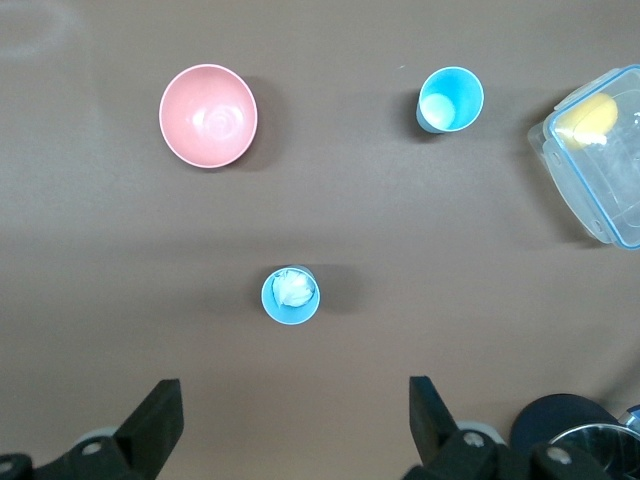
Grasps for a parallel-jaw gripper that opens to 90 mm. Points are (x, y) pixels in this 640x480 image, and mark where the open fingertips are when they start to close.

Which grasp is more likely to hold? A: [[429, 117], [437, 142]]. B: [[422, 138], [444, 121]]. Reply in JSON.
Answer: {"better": "B", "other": "slips"}

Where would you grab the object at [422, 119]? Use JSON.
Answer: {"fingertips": [[416, 129], [432, 116]]}

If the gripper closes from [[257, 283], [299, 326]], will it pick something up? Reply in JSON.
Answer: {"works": true}

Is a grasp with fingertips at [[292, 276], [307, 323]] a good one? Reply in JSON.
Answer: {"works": true}

